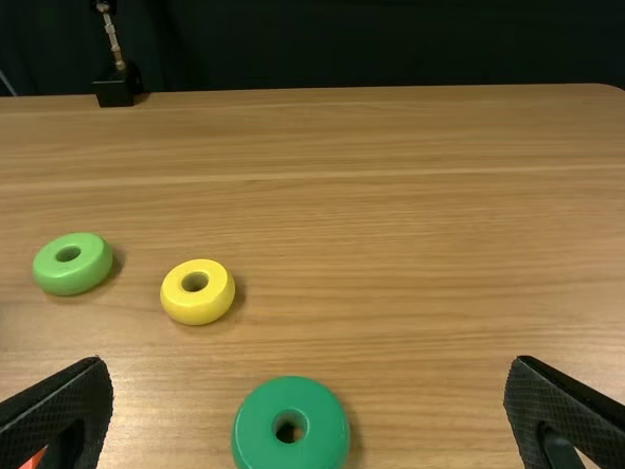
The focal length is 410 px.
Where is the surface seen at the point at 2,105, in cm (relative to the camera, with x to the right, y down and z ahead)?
(-42.9, -17.9, 55.2)

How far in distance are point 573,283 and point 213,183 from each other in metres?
0.32

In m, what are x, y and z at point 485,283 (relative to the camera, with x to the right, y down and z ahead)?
(0.126, 0.035, 0.300)

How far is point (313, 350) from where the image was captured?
257 mm

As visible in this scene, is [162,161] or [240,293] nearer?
[240,293]

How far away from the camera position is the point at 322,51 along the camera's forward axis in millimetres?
641

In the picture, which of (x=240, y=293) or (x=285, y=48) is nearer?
(x=240, y=293)

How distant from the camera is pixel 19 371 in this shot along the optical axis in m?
0.24

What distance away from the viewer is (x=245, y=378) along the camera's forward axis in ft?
0.80

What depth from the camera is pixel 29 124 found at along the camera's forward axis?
0.51 meters

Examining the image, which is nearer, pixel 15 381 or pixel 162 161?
pixel 15 381

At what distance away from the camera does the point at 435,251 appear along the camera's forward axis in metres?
0.33

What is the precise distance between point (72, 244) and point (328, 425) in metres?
0.23

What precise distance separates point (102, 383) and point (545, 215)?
0.37m

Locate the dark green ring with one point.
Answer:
(291, 430)

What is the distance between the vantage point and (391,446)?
0.21 metres

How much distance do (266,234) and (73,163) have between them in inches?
9.78

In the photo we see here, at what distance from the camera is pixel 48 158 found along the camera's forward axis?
441 mm
